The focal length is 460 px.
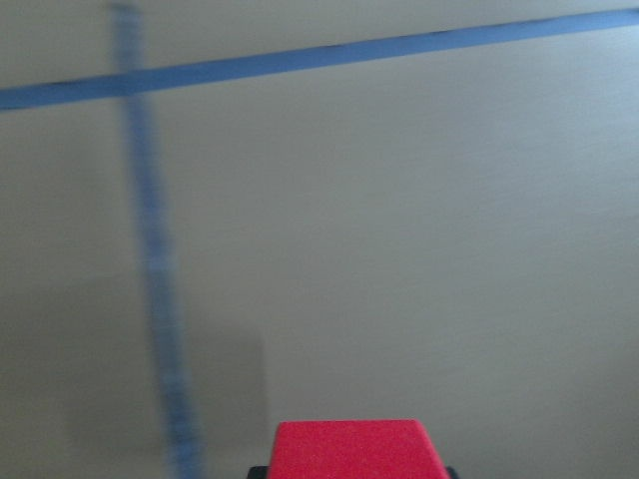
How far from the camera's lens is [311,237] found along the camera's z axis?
0.763 feet

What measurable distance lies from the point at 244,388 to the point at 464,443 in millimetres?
122

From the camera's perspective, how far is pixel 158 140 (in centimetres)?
21.7

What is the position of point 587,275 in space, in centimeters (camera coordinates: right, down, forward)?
(15.4, 1.9, 26.7)

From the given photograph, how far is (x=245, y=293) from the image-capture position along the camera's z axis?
0.225 meters

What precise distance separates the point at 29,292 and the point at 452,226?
8.15 inches

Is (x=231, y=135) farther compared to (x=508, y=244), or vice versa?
(x=508, y=244)

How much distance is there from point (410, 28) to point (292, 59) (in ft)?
0.222

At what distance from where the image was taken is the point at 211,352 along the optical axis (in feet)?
0.725

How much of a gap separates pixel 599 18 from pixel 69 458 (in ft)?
1.202

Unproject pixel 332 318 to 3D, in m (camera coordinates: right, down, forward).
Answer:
(0.007, 0.039, 0.234)

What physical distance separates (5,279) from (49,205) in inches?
1.47

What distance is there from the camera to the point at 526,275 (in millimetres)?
259

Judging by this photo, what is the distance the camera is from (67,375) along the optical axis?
0.679 ft

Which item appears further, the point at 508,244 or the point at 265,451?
the point at 508,244

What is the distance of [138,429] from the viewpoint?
0.213 m

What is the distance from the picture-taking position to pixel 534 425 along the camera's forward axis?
25.6 centimetres

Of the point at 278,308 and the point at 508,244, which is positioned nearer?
the point at 278,308

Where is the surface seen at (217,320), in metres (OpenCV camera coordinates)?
(-0.049, 0.038, 0.222)

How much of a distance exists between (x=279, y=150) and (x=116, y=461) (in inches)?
6.44

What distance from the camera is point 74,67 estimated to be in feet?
0.687
